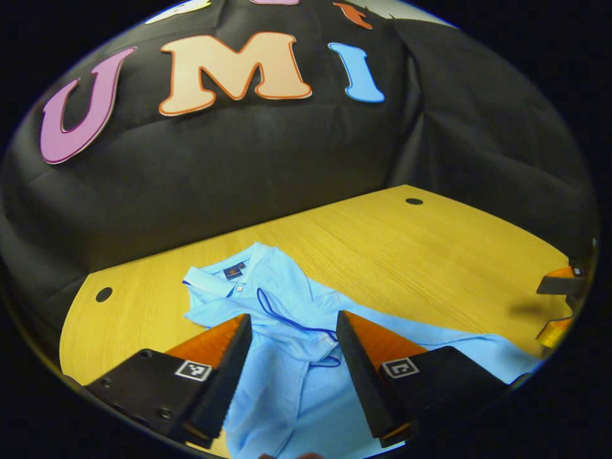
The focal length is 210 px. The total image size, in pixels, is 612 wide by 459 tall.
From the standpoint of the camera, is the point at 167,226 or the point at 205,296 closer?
the point at 205,296

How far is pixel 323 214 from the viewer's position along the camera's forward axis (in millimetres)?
464

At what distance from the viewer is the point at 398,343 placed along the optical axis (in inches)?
3.55

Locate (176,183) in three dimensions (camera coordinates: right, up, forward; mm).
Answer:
(-268, 112, 353)

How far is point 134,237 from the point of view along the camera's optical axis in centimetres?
35.2

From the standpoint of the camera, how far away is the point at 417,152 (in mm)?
542

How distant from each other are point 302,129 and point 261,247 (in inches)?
12.04

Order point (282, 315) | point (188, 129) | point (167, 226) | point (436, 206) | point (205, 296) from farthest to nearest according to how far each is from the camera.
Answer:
point (436, 206), point (167, 226), point (188, 129), point (205, 296), point (282, 315)

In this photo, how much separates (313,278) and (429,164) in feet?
1.908

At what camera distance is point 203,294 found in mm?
259

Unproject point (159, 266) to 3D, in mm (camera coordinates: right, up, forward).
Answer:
(-300, -84, 332)

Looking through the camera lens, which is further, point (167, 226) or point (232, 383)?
point (167, 226)

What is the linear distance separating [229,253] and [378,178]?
470 millimetres

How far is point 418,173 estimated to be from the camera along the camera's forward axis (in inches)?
23.10

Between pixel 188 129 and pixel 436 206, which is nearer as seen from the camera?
pixel 188 129

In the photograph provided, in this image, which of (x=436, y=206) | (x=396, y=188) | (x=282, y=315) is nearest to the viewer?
(x=282, y=315)

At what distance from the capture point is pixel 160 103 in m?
0.256

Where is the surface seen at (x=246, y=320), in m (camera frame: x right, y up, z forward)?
(-0.042, -0.074, 0.128)

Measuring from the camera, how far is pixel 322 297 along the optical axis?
0.791 ft

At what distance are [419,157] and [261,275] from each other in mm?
612

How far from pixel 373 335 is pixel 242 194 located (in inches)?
15.74

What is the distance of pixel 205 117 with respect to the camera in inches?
12.48

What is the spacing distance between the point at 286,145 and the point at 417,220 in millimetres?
340
